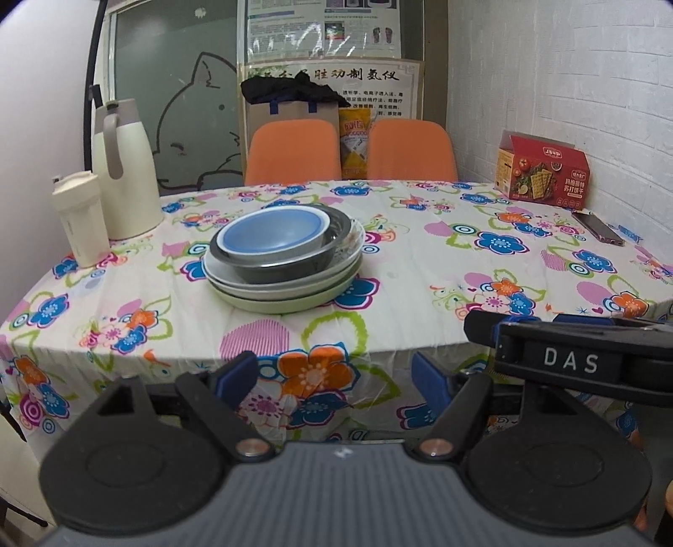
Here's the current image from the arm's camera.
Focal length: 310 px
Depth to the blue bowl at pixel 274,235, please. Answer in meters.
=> It's 0.337 meters away.
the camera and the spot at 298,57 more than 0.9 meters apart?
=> Yes
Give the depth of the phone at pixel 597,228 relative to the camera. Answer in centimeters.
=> Depth: 49.7 centimeters.
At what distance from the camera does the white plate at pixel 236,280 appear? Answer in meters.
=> It's roughly 0.274 meters from the lens.
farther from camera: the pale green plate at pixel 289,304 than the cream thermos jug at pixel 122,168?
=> No
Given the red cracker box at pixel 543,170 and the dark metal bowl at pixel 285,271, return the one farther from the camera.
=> I think the red cracker box.
